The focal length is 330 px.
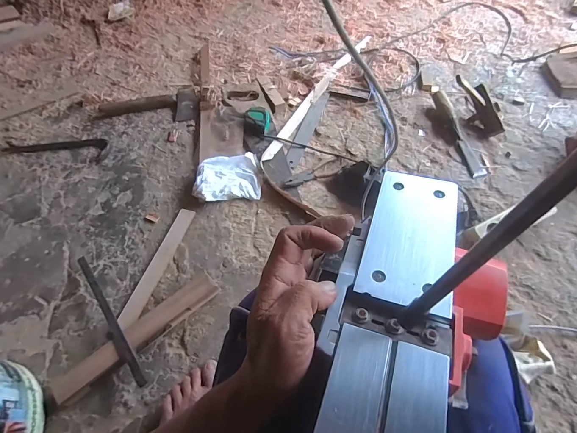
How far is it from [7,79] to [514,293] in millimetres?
1572

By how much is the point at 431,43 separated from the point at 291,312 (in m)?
1.20

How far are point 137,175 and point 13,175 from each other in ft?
1.09

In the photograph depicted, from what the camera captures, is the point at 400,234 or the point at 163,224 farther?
the point at 163,224

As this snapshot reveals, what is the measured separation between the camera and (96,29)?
3.973ft

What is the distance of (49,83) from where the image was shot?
3.519ft

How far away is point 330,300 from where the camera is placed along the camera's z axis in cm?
25.0

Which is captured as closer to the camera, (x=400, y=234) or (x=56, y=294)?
(x=400, y=234)

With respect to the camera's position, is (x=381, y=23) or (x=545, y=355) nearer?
(x=545, y=355)

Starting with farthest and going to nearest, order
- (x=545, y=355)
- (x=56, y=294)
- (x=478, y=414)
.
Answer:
(x=56, y=294) > (x=545, y=355) > (x=478, y=414)

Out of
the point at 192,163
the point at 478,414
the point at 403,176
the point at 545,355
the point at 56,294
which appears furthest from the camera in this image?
the point at 192,163

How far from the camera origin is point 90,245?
0.75 metres

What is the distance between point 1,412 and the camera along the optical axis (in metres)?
0.49

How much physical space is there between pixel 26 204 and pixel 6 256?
0.14 meters

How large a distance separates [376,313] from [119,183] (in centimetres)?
78.2

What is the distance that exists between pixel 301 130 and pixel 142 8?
33.96 inches

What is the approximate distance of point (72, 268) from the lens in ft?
2.38

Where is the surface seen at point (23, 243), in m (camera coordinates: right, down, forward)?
(-0.611, 0.062, 0.764)

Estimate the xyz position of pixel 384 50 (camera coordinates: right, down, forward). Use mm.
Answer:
(310, -536, 1073)

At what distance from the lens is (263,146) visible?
884mm

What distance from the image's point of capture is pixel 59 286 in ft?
2.32

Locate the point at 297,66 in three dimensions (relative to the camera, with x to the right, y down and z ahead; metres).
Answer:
(0.027, -0.472, 1.046)

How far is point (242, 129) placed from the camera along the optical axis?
90.4 centimetres
